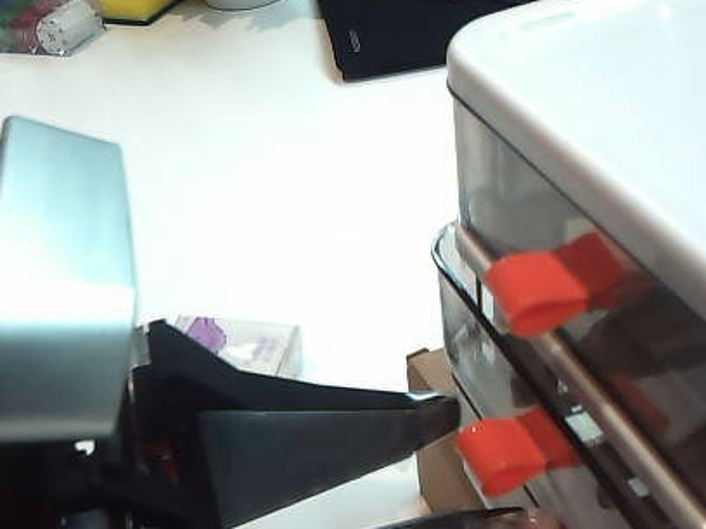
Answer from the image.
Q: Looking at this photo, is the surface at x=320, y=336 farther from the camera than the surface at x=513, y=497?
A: Yes.
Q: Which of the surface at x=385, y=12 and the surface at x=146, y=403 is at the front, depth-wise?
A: The surface at x=146, y=403.
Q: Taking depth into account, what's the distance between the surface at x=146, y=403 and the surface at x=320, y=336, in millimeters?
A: 278 mm.
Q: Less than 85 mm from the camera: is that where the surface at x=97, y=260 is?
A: No.
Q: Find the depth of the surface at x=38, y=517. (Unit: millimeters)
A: 158 mm.
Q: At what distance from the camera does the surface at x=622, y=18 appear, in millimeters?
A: 182 mm.
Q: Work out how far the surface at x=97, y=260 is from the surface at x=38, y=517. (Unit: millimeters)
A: 72 mm.
